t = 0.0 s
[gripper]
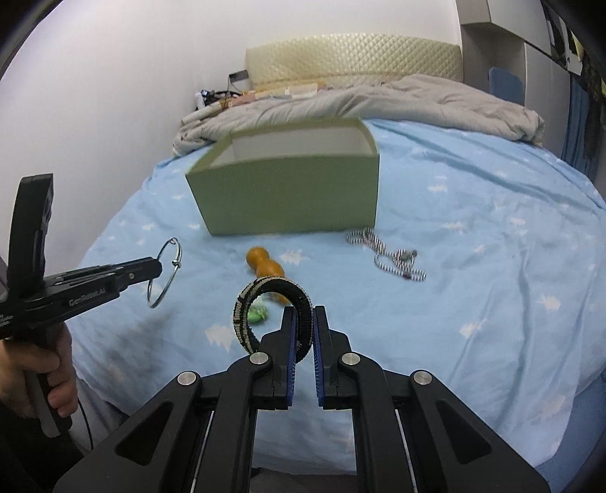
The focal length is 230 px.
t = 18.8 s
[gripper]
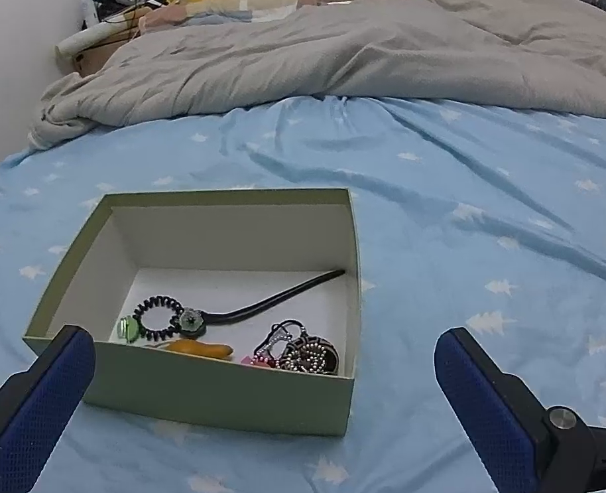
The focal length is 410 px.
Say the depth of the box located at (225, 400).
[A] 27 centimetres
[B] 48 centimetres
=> [A] 27 centimetres
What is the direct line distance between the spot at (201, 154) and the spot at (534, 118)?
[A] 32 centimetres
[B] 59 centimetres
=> [B] 59 centimetres
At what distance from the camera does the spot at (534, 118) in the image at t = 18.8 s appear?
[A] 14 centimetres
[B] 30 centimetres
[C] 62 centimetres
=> [C] 62 centimetres
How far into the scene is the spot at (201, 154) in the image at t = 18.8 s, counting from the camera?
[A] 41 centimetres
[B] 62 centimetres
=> [B] 62 centimetres
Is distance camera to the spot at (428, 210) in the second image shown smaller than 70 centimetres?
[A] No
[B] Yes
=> [B] Yes
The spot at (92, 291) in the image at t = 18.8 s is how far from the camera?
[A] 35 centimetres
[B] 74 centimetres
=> [A] 35 centimetres
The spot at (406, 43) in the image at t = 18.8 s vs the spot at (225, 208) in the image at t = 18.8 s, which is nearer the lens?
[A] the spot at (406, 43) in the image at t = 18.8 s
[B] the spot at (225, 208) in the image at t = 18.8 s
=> [B] the spot at (225, 208) in the image at t = 18.8 s
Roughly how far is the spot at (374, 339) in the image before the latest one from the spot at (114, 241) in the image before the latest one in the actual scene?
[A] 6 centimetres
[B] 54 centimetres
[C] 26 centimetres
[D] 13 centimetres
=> [B] 54 centimetres
